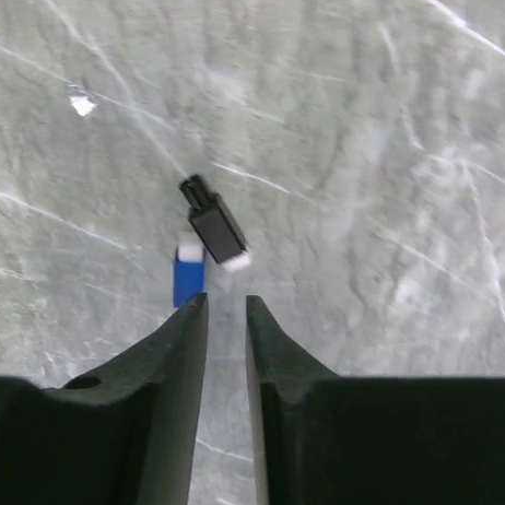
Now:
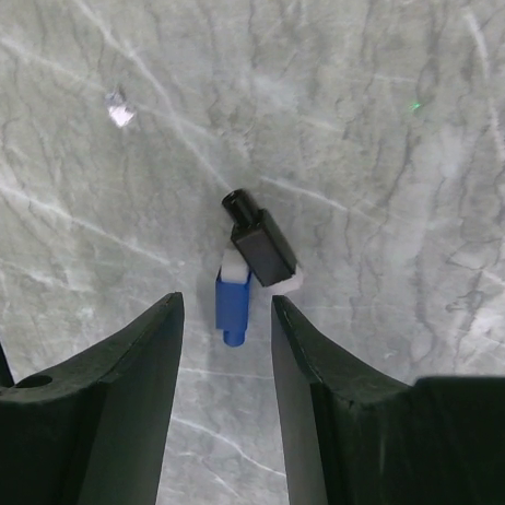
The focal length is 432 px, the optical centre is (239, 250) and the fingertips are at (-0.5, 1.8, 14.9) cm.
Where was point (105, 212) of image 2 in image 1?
[64, 199]
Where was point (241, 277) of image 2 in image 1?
[198, 257]
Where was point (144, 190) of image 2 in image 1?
[104, 177]
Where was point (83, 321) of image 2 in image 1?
[36, 313]
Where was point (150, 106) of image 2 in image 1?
[111, 97]
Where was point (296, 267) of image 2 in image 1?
[246, 246]
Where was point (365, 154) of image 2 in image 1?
[304, 143]
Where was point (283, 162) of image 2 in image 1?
[233, 149]
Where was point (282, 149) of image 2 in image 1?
[232, 137]
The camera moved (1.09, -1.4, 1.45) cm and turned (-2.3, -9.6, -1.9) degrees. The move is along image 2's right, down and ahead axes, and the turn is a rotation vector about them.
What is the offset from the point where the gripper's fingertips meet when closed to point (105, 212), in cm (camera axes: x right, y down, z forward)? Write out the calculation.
Match in image 1: (64, 199)
Lens distortion: small
Without the rotation = (64, 199) rotated by (2.3, 9.6, 1.9) degrees = (145, 180)
Shift in x = 145 - 105 = 40 px
Pixels from centre = 145 - 239 = -94 px
Depth = (focal length * move right - pixels from centre * move ahead) / shift = (432 * 1.09 - (-94) * 1.45) / 40 = (470.88 - (-136.3)) / 40 = 607.18 / 40 = 15.2 cm
Right of the camera = (x - centre x) * depth / focal length = (105 - 239) * 15.2 / 432 = -4.7 cm
Down from the camera = (y - centre y) * depth / focal length = (212 - 250) * 15.2 / 432 = -1.3 cm
Offset = (right, down, depth) - fingertips = (-4.7, -1.3, 15.2) - (-0.5, 1.8, 14.9) = (-4.2, -3.1, 0.3) cm
Would closing now pinch that exact spot? no
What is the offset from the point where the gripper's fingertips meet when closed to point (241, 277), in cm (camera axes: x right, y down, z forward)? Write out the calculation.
Match in image 1: (198, 257)
Lens distortion: small
Without the rotation = (198, 257) rotated by (2.3, 9.6, 1.9) degrees = (271, 239)
Shift in y = 239 - 277 = -38 px
Pixels from centre = 239 - 250 = -11 px
Depth = (focal length * move down - pixels from centre * move ahead) / shift = (432 * (-1.4) - (-11) * 1.45) / (-38) = (-604.8 - (-15.95)) / (-38) = -588.85 / (-38) = 15.5 cm
Right of the camera = (x - centre x) * depth / focal length = (241 - 239) * 15.5 / 432 = 0.1 cm
Down from the camera = (y - centre y) * depth / focal length = (277 - 250) * 15.5 / 432 = 1.0 cm
Offset = (right, down, depth) - fingertips = (0.1, 1.0, 15.5) - (-0.5, 1.8, 14.9) = (0.6, -0.8, 0.6) cm
Would closing now pinch that exact spot? maybe
